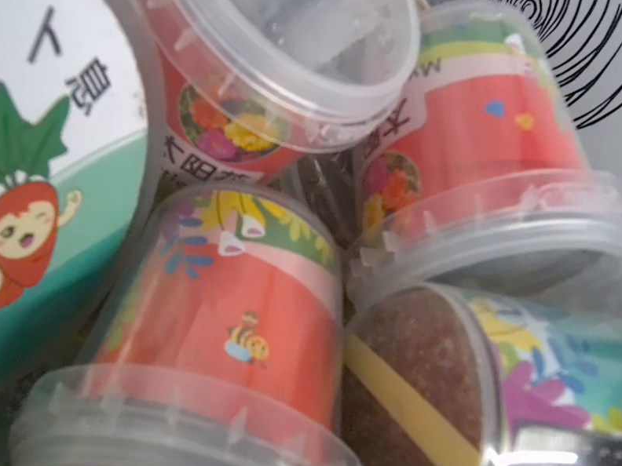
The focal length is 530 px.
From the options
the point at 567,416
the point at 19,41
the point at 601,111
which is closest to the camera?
the point at 19,41

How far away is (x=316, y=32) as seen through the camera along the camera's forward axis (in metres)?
0.12

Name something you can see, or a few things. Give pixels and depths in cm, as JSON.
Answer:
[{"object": "teal-labelled jar", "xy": [568, 429], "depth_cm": 9.6}]

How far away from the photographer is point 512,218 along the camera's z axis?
0.400ft

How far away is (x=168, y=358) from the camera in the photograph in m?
0.09

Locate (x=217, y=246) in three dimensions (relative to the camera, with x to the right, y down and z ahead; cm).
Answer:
(-1.9, 0.3, 10.7)

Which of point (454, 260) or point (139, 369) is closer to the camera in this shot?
point (139, 369)

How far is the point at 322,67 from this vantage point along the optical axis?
114 millimetres

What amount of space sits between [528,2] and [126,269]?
67.8 cm

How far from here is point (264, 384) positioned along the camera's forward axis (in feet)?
0.31

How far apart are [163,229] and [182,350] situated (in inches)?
1.18

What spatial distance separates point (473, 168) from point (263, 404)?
7.5 cm

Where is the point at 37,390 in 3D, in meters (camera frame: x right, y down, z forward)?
(-0.049, 0.027, 0.088)

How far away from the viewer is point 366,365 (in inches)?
4.65

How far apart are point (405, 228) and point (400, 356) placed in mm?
28

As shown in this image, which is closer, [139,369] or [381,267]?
[139,369]

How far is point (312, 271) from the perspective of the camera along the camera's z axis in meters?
0.12

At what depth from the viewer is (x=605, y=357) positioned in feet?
0.35
